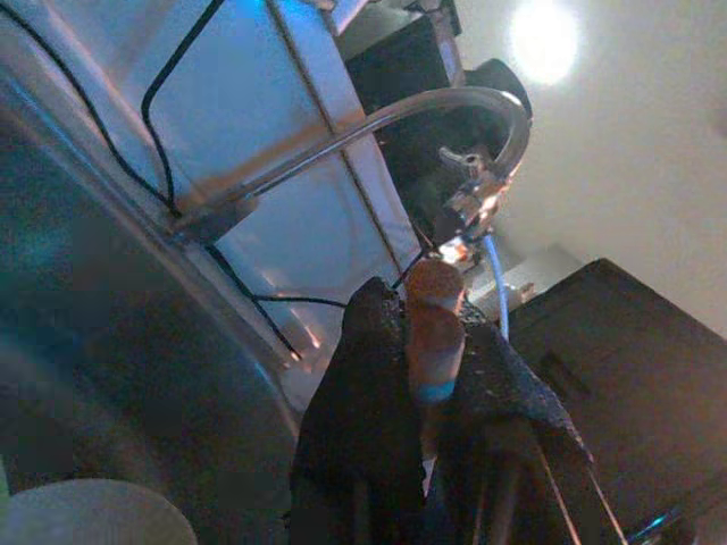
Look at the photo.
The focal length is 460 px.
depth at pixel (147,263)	40.9 cm
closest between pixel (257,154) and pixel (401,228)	pixel (257,154)
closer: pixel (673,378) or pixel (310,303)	pixel (673,378)
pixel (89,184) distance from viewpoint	35.4 cm
